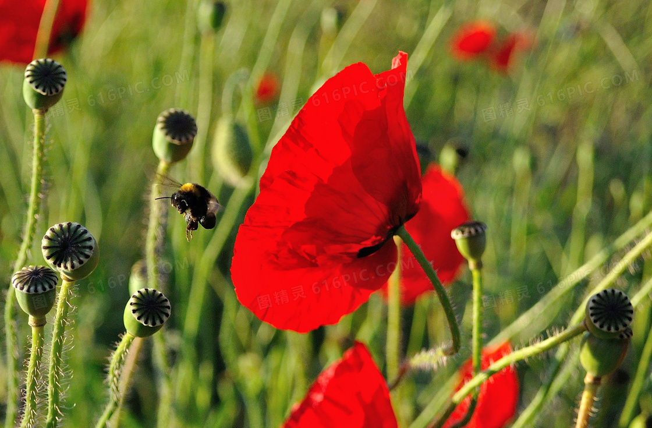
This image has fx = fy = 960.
Jaw opening for the bumblebee at column 195, row 207? Use centimeters. Roughly is fine. Number only.
1
Need depth of the curved stem at column 436, row 288 from the camera. Use centimeters. Roughly is fine. Number only.
22
Estimate the distance that separates the curved stem at column 436, row 288 and the bumblebee at column 195, row 207. Use centimeters. Roughly is fine. Number only.
8
